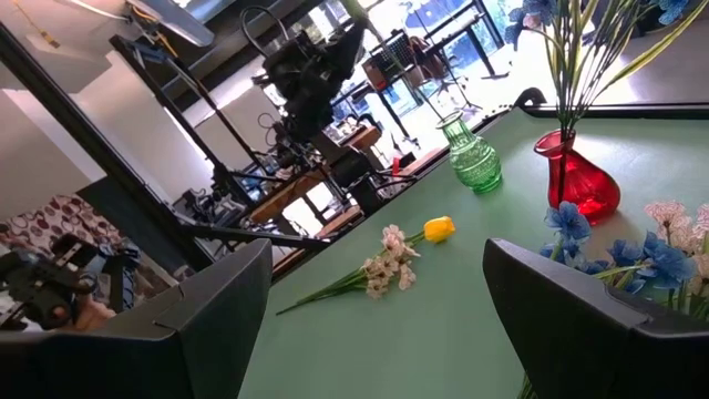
[request] Would pushing the red vase at pixel x=592, y=190 to the left, as seen from the camera, move it toward the yellow bud at pixel x=439, y=228?
[reply] Yes.
[request] In the camera's view, shifting the gripper which way, right or left, would narrow the sideways gap to the yellow bud at pixel x=439, y=228?
[reply] Right.
[request] In the camera's view, would moving the gripper a little to the left bring it sideways nearer to the red vase at pixel x=592, y=190?
[reply] No.
